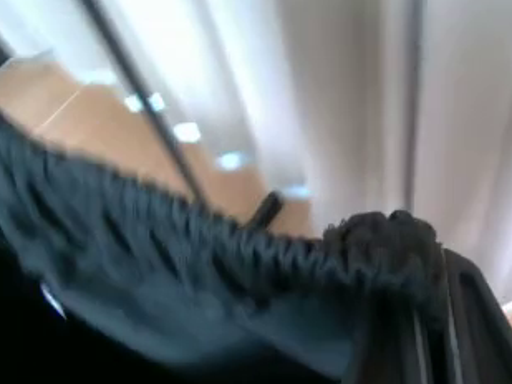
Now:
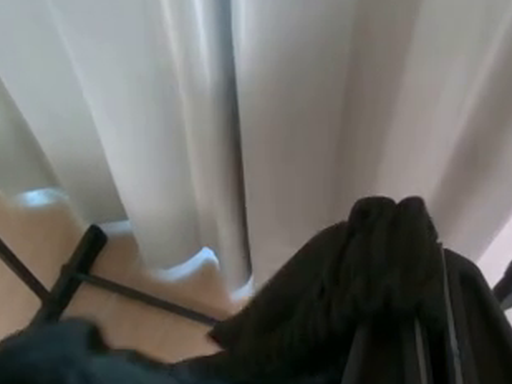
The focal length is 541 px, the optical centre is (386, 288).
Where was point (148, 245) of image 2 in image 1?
[320, 212]
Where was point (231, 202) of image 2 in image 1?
[401, 171]
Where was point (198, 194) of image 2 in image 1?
[371, 166]
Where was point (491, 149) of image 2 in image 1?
out of view
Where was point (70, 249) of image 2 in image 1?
[256, 211]
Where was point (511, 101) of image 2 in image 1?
out of view
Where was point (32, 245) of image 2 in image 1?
[227, 205]
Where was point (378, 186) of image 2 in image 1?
out of view
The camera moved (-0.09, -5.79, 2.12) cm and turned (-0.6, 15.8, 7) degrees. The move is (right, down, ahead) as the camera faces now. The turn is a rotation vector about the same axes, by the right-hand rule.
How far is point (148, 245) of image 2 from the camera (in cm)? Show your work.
In image 1: (320, 212)
Lens distortion: small
Without the rotation = (320, 212) rotated by (0.6, -15.8, -7) degrees = (149, 219)
Shift in y = 219 - 245 = -26 px
Pixels from centre = 219 - 288 = -69 px
Depth = (focal length × move down - pixels from centre × move ahead) / shift = (541 × (-5.79) - (-69) × 2.12) / (-26) = (-3132.39 - (-146.28)) / (-26) = -2986.11 / (-26) = 114.9 cm
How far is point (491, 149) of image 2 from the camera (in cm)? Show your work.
In image 1: out of view, so can't triangulate
Estimated depth ≈ 67.7 cm
